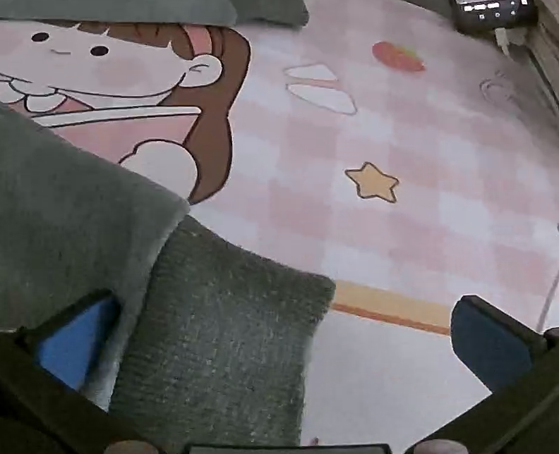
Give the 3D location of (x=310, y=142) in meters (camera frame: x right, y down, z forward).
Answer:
(0.015, -0.039, 0.242)

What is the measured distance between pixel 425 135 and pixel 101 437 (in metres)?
0.246

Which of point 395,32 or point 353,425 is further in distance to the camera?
point 395,32

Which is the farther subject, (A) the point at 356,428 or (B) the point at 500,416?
(A) the point at 356,428

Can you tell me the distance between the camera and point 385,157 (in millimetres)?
250

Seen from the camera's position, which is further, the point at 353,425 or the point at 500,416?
the point at 353,425

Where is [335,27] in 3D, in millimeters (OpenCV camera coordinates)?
(38, -135, 339)

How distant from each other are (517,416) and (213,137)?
188 millimetres

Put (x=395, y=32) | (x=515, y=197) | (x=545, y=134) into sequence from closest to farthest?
(x=515, y=197) → (x=545, y=134) → (x=395, y=32)

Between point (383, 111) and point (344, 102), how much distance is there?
0.023 meters

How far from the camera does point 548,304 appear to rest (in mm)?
207

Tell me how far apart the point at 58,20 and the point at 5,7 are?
33 mm

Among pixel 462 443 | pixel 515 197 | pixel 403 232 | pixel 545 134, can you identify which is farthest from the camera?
pixel 545 134

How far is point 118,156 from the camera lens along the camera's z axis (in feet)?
0.674

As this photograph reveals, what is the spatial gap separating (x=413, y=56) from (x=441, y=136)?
3.57 inches

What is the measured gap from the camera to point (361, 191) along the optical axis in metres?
0.228

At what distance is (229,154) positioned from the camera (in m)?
0.223

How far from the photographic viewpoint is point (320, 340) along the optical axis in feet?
0.561

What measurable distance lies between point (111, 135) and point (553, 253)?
0.211 m

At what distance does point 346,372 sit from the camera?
0.165 m

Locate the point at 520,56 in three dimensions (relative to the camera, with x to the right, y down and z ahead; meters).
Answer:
(0.201, -0.138, 0.389)

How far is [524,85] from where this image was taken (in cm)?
35.5

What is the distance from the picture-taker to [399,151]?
256 mm
